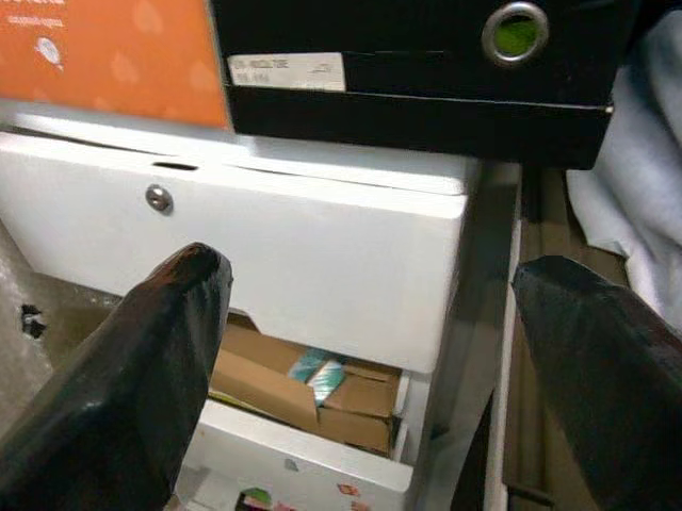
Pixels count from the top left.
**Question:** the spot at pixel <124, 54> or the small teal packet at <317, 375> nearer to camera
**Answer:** the spot at pixel <124, 54>

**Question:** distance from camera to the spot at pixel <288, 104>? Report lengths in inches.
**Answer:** 9.3 in

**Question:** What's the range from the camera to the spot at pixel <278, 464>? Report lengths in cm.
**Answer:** 44.6 cm

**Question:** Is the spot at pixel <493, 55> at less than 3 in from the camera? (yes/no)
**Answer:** no

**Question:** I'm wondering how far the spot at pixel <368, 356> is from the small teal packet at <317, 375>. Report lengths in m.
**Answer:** 0.125 m

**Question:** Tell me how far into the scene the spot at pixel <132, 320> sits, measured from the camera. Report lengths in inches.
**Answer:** 2.5 in

